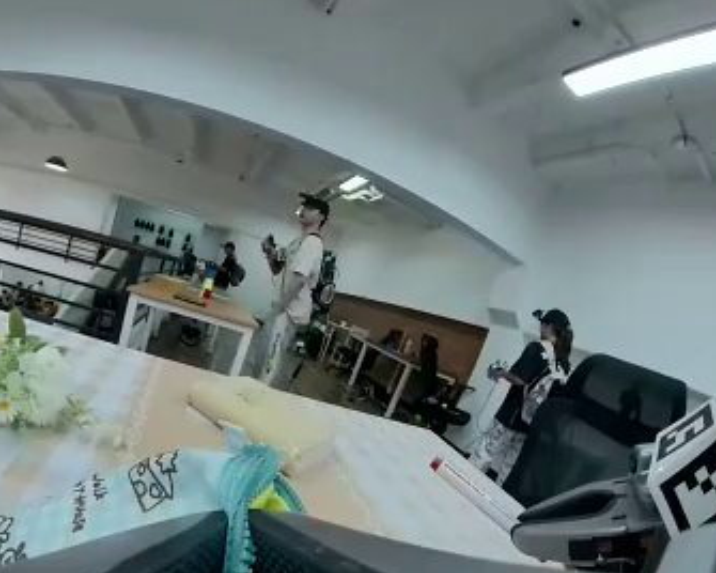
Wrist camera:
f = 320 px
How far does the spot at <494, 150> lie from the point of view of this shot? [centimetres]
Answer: 372.0 centimetres
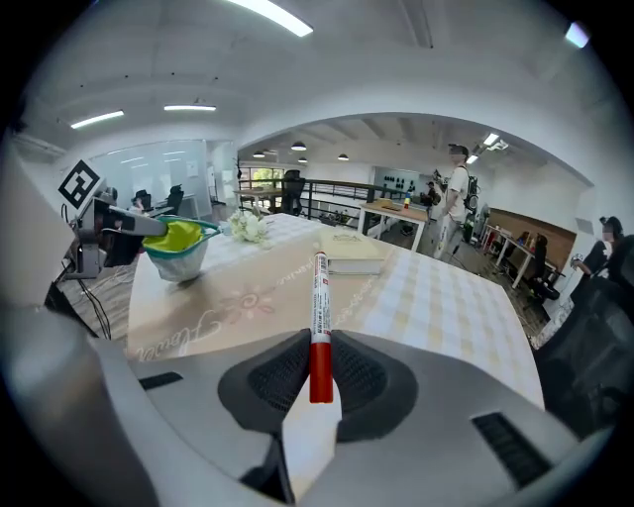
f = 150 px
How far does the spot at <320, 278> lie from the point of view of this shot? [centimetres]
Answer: 14.4 centimetres
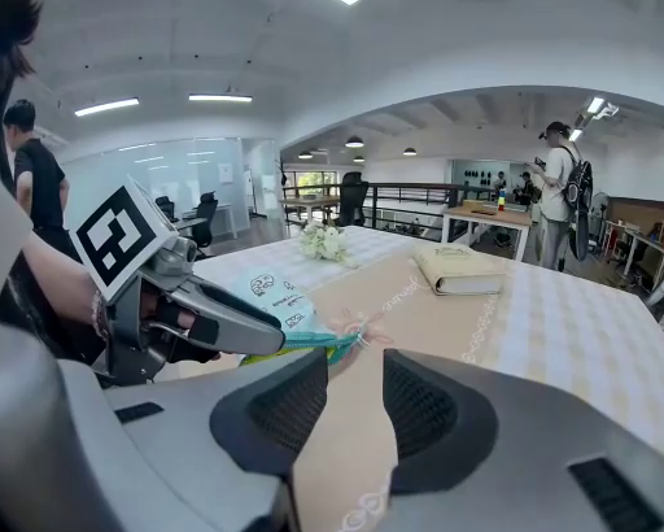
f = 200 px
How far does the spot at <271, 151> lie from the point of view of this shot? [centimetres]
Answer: 464.1 centimetres
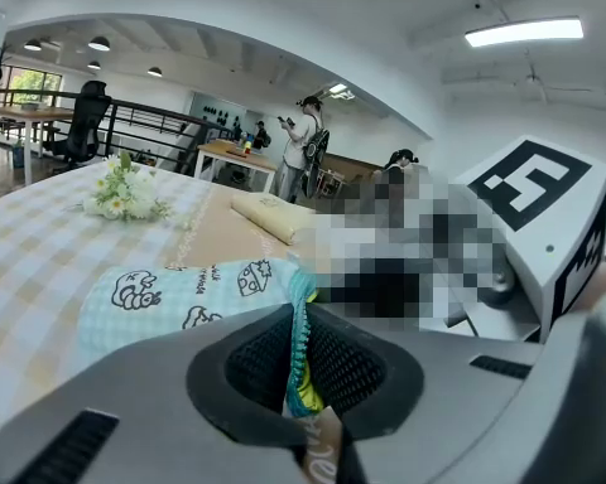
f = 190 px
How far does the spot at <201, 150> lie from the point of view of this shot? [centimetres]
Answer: 153.5 centimetres
